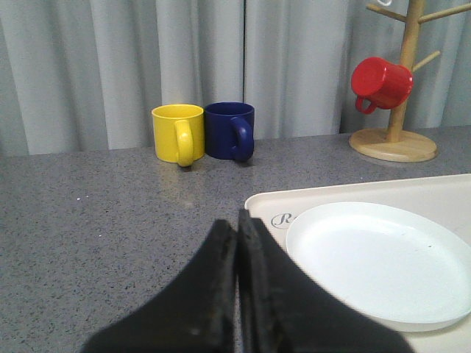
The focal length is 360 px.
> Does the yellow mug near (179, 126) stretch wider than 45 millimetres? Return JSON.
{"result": true}
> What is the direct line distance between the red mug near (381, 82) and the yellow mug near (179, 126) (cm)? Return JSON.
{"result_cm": 32.0}
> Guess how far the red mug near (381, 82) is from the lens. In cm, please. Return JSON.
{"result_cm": 55.3}
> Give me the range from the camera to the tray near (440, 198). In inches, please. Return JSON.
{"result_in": 19.5}
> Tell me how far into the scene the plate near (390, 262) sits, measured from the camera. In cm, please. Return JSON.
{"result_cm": 37.5}
